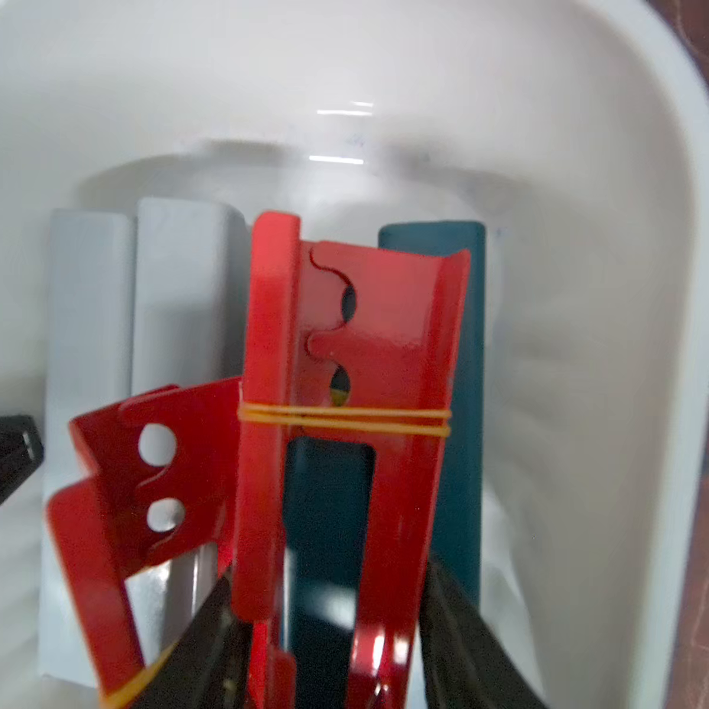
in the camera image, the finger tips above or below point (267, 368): Below.
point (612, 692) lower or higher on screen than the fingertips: Lower.
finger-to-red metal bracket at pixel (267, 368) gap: 2.1 inches.
